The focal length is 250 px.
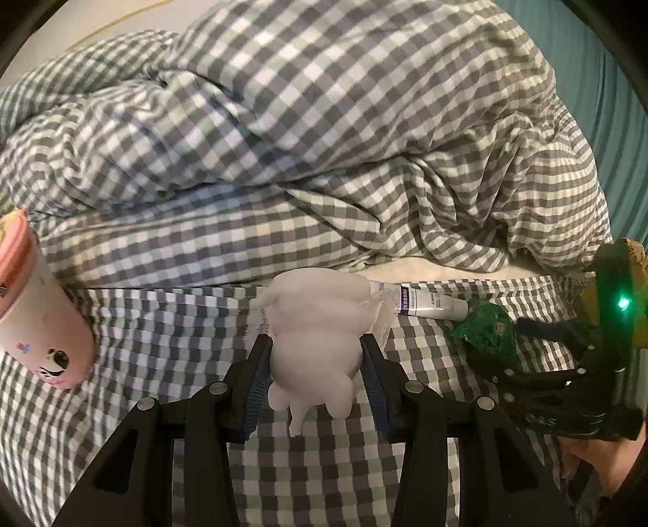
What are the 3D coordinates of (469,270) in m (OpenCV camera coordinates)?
(0.182, -0.009, 0.253)

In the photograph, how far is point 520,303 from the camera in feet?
0.71

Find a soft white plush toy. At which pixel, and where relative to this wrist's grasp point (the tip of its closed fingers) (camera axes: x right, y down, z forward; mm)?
(314, 336), offset (0, -10, -26)

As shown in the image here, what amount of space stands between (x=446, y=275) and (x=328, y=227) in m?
0.14

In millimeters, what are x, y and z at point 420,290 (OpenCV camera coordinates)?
(94, 11, 208)

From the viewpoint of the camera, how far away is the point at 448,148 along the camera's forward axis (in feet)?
0.62

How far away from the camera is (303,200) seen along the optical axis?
0.616ft

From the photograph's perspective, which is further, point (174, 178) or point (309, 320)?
point (174, 178)

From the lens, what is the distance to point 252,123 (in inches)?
4.71

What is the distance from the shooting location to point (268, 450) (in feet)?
0.41

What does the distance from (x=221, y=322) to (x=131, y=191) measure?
122 mm

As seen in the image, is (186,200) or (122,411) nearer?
(122,411)

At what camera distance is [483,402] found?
6.1 centimetres

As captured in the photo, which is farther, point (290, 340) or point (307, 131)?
point (307, 131)

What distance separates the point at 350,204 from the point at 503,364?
176 millimetres

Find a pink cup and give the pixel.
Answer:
[36,307]

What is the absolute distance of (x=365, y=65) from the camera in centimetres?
10.3

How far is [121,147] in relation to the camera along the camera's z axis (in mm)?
107

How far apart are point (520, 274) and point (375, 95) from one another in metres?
0.29
